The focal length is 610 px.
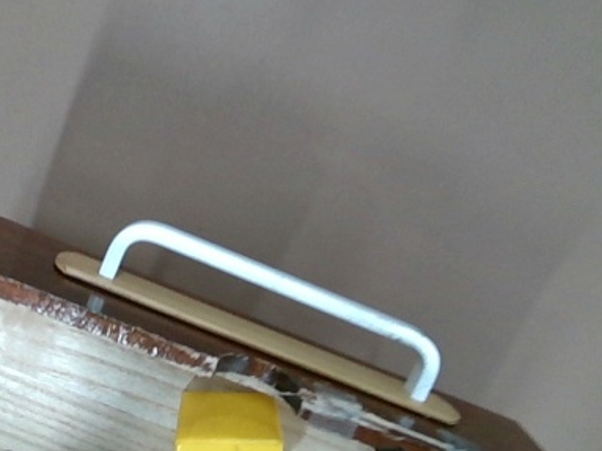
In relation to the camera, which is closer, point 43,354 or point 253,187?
point 43,354

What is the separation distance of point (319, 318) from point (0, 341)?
0.724 feet

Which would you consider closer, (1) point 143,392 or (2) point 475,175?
(1) point 143,392

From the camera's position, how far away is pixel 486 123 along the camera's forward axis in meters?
0.420

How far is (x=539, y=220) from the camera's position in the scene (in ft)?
1.447

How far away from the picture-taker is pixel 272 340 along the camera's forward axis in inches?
11.39

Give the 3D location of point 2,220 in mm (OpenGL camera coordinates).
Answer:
(-150, 2, -291)

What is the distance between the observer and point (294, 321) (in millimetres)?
440

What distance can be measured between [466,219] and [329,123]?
0.385 ft

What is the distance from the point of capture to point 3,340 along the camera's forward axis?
11.73 inches

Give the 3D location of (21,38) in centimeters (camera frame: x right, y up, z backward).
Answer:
(-17.9, 12.0, -37.4)

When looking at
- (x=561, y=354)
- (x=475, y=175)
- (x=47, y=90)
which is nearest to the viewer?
(x=47, y=90)

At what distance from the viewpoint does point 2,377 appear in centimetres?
30.1

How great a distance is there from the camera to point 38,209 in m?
0.401

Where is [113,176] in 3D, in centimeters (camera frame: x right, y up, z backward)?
(-12.7, 3.3, -40.2)

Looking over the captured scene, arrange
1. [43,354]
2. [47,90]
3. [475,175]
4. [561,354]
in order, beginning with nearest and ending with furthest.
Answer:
[43,354]
[47,90]
[475,175]
[561,354]

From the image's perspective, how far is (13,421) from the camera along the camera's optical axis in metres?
0.306

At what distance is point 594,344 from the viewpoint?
47.0 cm

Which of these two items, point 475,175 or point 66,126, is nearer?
point 66,126

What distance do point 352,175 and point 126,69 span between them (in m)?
0.165

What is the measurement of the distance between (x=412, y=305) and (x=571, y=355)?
0.128 meters

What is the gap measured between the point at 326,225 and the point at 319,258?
0.024m

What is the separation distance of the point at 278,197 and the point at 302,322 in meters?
0.094
